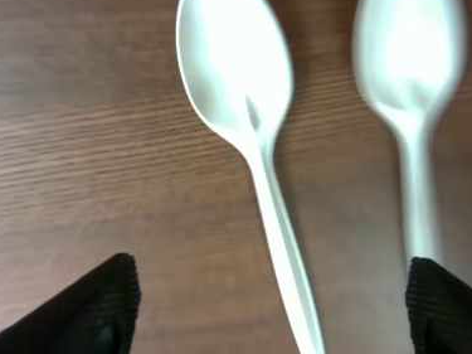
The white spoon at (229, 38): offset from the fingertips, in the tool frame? left 1.5 centimetres; up 4.0 centimetres; forward 6.8 centimetres
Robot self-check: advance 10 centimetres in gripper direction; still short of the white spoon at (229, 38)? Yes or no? no
